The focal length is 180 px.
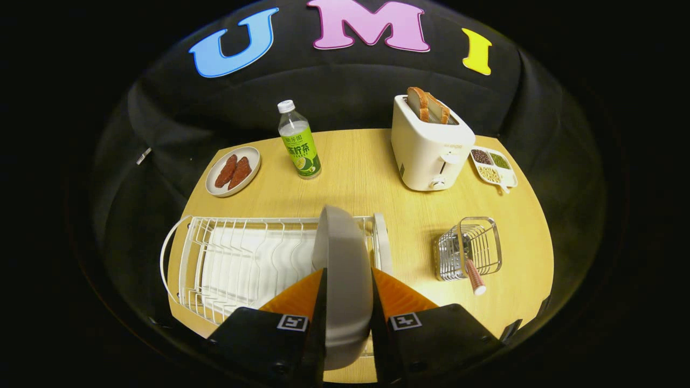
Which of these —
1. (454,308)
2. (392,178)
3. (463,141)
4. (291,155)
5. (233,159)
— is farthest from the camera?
(233,159)

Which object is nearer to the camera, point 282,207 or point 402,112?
point 402,112

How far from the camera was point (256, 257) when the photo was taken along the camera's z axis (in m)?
0.292

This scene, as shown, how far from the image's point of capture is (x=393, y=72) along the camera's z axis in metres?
0.376

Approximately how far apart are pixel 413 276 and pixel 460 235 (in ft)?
0.406

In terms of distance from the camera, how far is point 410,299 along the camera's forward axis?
0.085m

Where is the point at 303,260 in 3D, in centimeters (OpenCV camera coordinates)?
(-8.2, 12.0, 28.9)

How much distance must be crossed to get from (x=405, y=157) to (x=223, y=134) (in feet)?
2.147

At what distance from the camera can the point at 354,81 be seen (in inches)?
15.90

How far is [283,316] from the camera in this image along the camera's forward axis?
0.207 ft

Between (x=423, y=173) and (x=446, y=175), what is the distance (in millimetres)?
50

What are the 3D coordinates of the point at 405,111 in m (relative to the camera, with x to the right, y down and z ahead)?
(0.105, -0.193, 0.281)

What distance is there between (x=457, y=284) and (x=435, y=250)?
0.092 meters

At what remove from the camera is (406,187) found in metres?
0.380

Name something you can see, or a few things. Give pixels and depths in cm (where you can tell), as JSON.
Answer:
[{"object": "plate", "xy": [342, 258]}, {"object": "dish rack", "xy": [232, 258], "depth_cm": 29.0}]

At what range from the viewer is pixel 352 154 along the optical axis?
451 mm

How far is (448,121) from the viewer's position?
269mm

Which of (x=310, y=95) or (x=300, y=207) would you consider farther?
(x=310, y=95)
